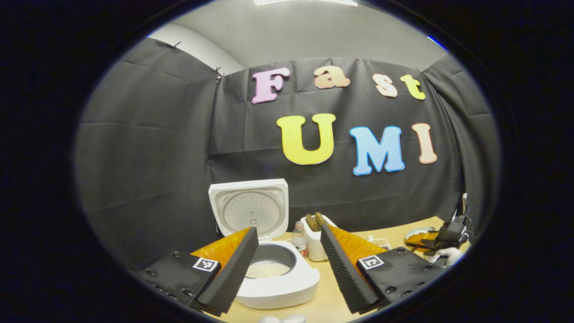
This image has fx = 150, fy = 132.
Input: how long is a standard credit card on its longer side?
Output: A standard credit card is about 85.6 mm long.
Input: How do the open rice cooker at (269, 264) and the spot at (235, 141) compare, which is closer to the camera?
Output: The open rice cooker at (269, 264).
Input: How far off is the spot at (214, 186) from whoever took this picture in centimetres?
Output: About 40.5 cm.
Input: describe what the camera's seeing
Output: A fisheye view of two black and orange gripper fingers in front of an open white appliance on a table, with colourful letters spelling "Fast UMI" on a dark curtain behind.
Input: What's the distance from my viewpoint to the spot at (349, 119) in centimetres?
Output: About 79.9 cm.
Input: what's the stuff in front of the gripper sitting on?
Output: It's on a light wood-coloured tabletop.
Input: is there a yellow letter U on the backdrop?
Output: Yes, a big yellow U.
